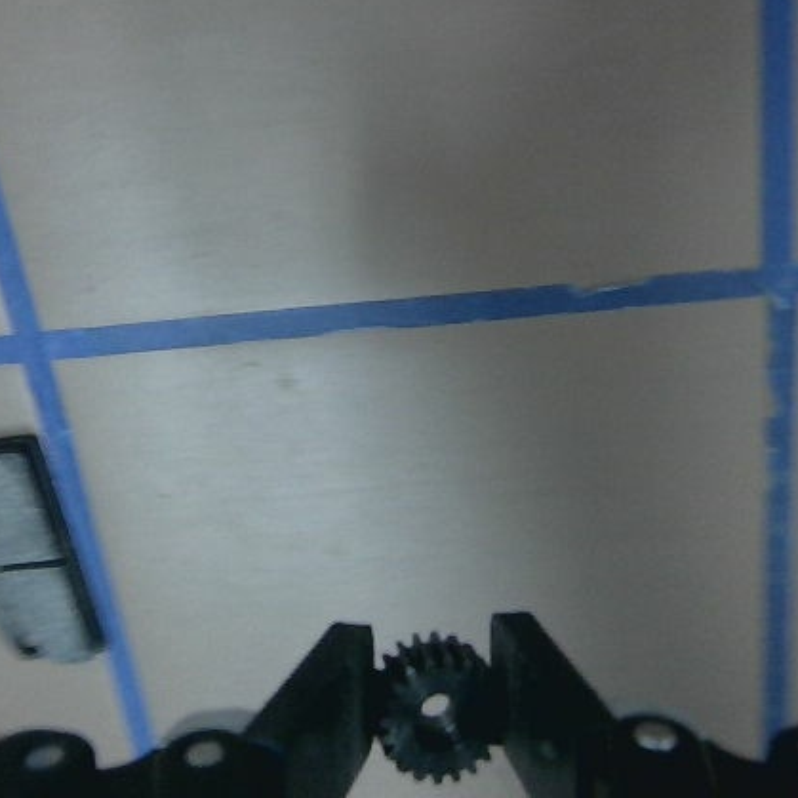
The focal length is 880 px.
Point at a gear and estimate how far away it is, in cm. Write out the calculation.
Location: (423, 713)
Opposite edges: (383, 708), (485, 706)
Size in pixels = √((485 - 383)² + (708 - 706)²) = 102 px
Physical size ≈ 1.5 cm
Distance = focal length × physical size / size in pixels = 880 × 1.5 / 102 = 12.9 cm
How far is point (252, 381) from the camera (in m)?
0.256
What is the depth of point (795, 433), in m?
0.256
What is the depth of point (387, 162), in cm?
23.4
